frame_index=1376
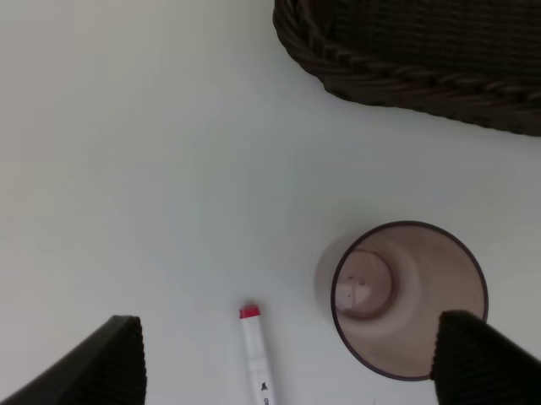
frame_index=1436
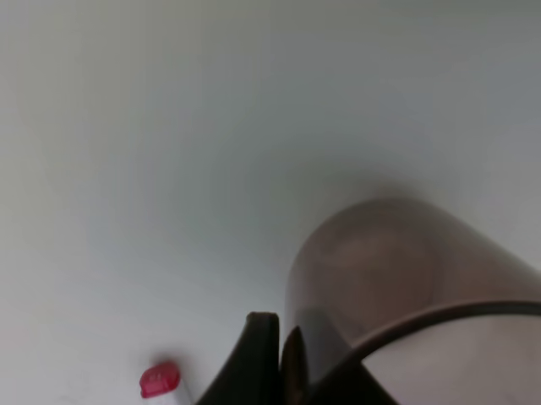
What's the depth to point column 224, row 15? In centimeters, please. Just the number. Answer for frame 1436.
15.7
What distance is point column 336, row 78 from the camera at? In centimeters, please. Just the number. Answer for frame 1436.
16.1
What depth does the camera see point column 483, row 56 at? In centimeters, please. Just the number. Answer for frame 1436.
16.0
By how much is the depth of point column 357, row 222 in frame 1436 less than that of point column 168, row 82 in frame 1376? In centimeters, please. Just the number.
15.6
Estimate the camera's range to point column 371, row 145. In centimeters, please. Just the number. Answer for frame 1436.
16.5
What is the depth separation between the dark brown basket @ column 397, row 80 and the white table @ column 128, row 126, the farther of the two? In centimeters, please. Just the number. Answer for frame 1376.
9.2
